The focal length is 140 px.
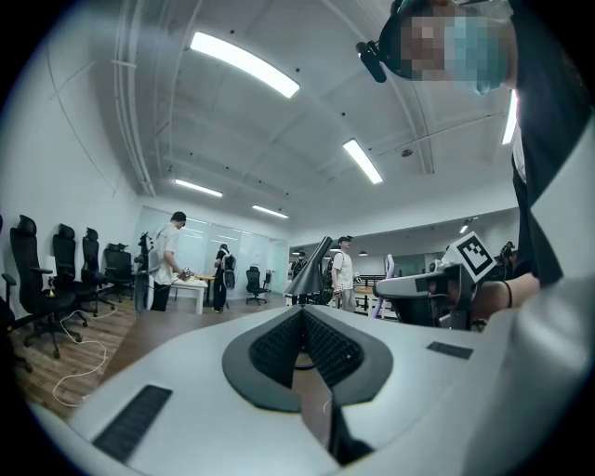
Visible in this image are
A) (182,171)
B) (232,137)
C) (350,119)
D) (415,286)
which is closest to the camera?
(415,286)

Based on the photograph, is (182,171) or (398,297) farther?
(182,171)

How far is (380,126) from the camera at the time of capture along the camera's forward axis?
2016 millimetres

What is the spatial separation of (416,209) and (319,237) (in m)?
2.980

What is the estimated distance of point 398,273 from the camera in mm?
6031

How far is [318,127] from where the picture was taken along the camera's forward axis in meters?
2.315

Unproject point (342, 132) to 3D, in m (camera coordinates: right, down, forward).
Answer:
(0.875, -2.086, 2.343)

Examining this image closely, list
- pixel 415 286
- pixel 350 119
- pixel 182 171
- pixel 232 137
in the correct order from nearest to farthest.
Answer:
1. pixel 415 286
2. pixel 350 119
3. pixel 232 137
4. pixel 182 171

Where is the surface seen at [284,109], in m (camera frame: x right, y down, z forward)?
(-0.255, -2.265, 1.963)

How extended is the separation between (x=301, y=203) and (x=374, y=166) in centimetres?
340.0

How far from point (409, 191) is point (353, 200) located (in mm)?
1610

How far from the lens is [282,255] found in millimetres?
5503

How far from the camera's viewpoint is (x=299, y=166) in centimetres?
349.7

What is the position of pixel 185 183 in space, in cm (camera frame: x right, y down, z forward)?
(-274.0, -130.4, 274.4)

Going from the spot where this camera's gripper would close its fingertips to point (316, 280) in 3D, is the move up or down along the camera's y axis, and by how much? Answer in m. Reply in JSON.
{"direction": "down", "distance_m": 0.117}

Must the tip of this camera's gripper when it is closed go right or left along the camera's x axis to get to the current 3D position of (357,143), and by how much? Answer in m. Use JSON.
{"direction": "right", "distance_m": 0.815}

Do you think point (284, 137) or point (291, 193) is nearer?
point (284, 137)

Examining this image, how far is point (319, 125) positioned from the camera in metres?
2.248

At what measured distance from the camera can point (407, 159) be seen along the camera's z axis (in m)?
2.535

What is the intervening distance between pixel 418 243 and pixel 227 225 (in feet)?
25.649

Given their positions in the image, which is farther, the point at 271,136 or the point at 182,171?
the point at 182,171

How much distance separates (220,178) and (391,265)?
4.771m

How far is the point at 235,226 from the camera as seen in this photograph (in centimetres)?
454.9

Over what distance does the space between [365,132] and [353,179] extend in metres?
1.603

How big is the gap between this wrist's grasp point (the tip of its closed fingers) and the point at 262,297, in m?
4.930

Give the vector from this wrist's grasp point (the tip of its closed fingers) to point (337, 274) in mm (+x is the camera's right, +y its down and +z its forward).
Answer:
(722, 643, 2388)

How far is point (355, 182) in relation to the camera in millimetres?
3862
